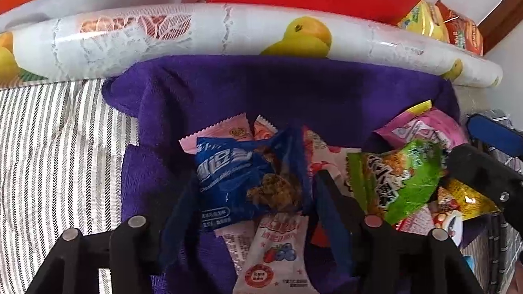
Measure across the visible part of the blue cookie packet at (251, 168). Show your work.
True span ≈ 3.7 cm
Edges: (249, 141), (257, 216)
Span in the image = sqrt((257 - 249)^2 + (216 - 141)^2) = 75 px
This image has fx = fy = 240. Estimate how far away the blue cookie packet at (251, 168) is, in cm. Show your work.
Depth = focal length * true span / span in the image = 240 * 3.7 / 75 = 11.8 cm
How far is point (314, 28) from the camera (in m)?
0.164
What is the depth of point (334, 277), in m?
0.143
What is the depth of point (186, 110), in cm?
16.1
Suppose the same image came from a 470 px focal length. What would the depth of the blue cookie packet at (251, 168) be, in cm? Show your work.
Depth = focal length * true span / span in the image = 470 * 3.7 / 75 = 23.2 cm
